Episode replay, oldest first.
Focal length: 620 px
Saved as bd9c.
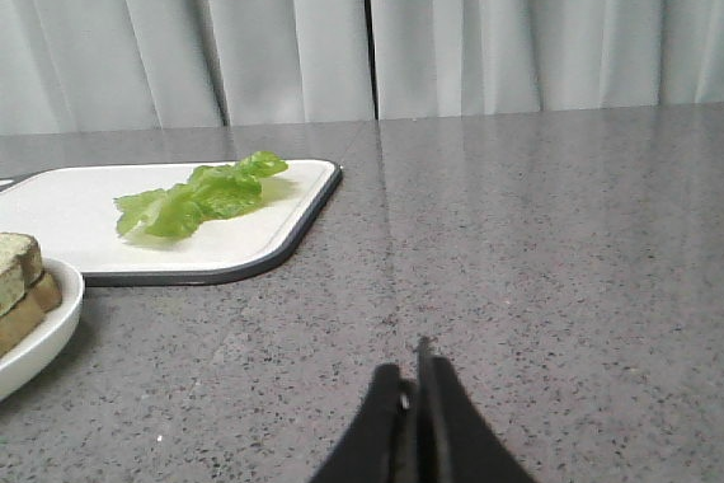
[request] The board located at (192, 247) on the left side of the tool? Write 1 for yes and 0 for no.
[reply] 1
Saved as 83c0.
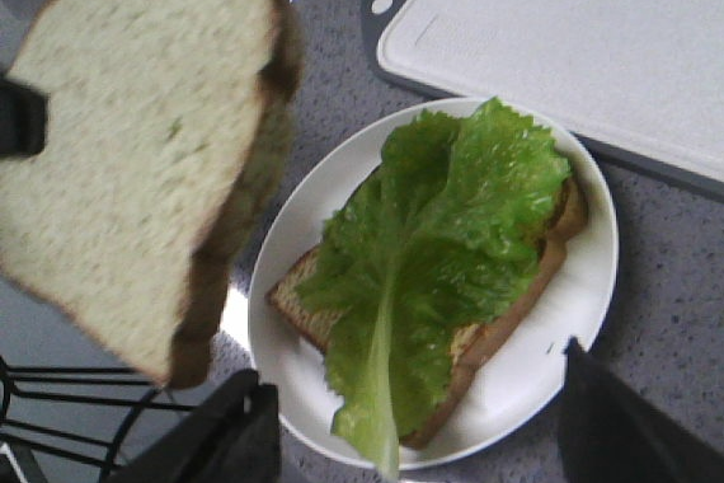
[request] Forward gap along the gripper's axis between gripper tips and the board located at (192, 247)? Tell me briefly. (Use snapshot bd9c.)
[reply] 29.8 cm.
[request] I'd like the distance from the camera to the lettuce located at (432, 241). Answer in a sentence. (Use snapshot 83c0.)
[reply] The depth is 25.3 cm.
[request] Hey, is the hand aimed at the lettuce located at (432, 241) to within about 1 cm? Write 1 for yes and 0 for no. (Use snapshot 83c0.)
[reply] 0
